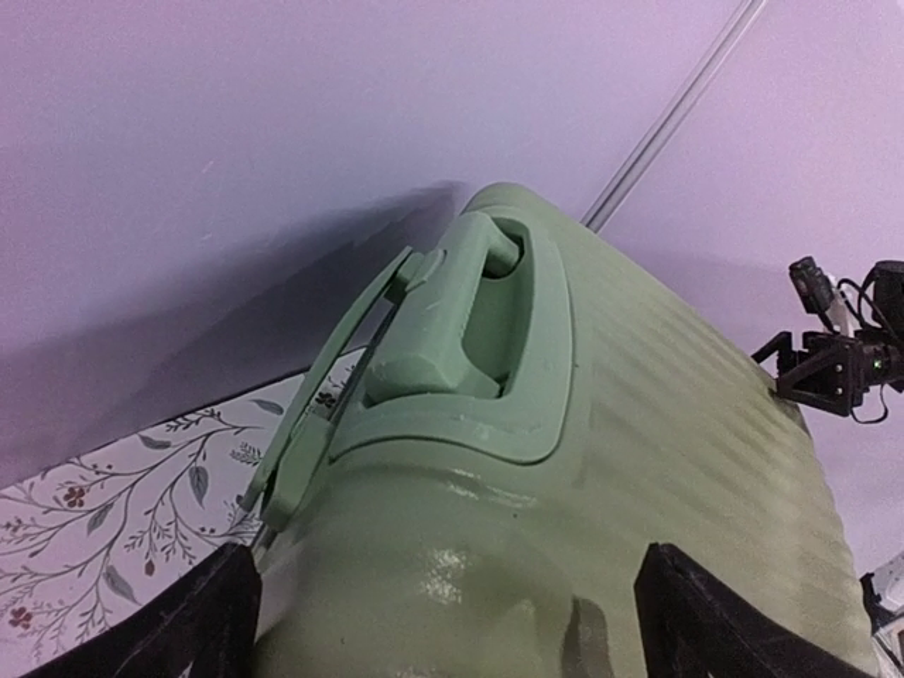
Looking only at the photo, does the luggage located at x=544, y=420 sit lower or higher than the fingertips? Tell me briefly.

The luggage located at x=544, y=420 is higher in the photo.

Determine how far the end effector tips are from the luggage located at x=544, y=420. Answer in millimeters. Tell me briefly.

Looks like 72 millimeters.

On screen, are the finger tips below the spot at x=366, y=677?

No.

